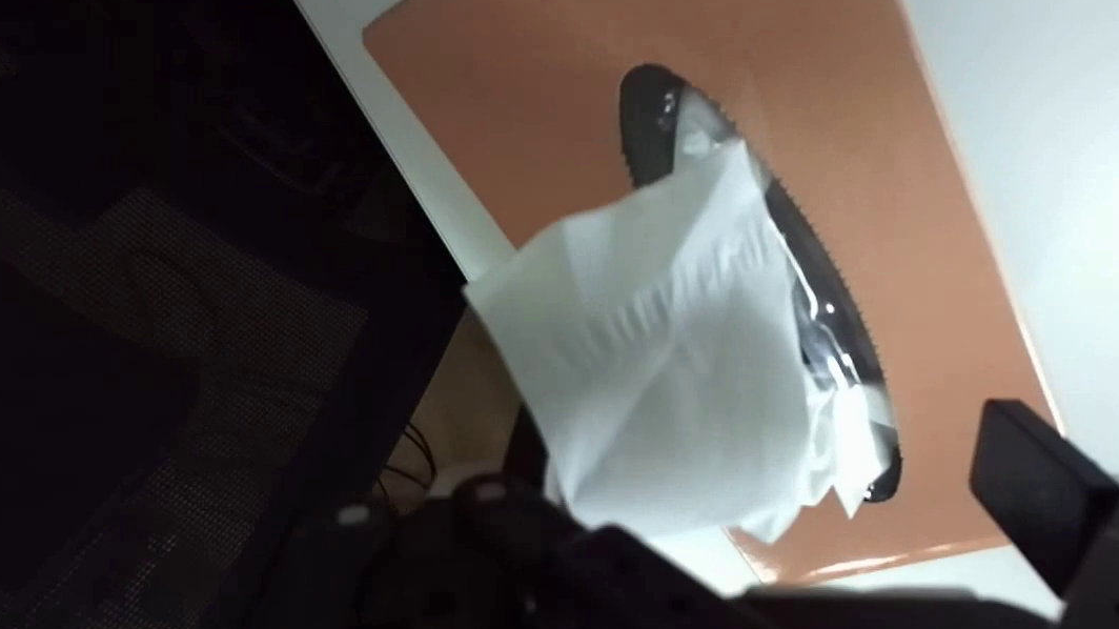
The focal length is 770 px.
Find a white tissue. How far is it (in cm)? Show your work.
Location: (636, 308)
Edge pixels: (545, 441), (794, 325)
Apparent span = √((794 − 545)² + (441 − 325)²) = 275 px
True span ≈ 5.3 cm
Depth = focal length × true span ÷ apparent span = 770 × 5.3 ÷ 275 = 14.8 cm
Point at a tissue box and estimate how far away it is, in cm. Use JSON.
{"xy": [505, 48], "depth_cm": 18.3}
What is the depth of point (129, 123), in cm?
42.5
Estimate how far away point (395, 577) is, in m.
0.106
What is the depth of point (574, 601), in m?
0.089
